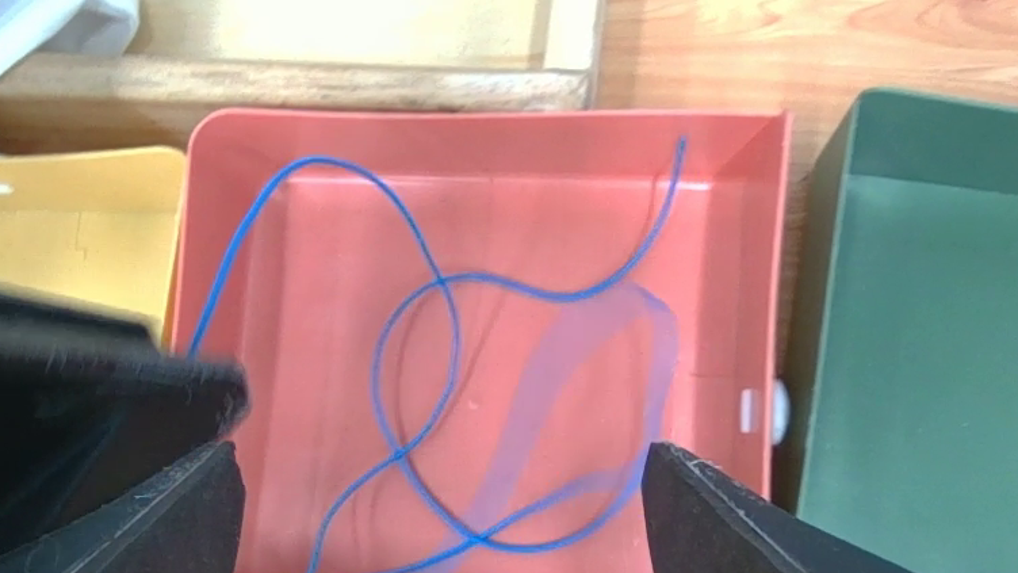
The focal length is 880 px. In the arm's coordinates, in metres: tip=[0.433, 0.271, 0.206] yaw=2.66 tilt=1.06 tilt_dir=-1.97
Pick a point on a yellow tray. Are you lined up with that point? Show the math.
Yellow tray: pixel (48, 229)
Going straight down, the gripper lands at: (521, 499)
Gap right in the picture ~ -0.199 m
Gap up in the picture ~ 0.116 m
Picture right, in the arm's axes = (cos(yaw), sin(yaw)) = (cos(2.66), sin(2.66)) = (-0.886, 0.463)
Picture up, in the arm's axes = (-sin(yaw), cos(yaw)) = (-0.463, -0.886)
Move = gap right * picture right + gap up * picture up = -0.199 * (-0.886, 0.463) + 0.116 * (-0.463, -0.886) = (0.123, -0.195) m
Target = tip + move = (0.433, 0.271) + (0.123, -0.195) = (0.556, 0.076) m
Distance to move = sqrt(0.123**2 + (-0.195)**2) = 0.231 m
Lined up (within 0.02 m)? 0.231 >= 0.02, so no
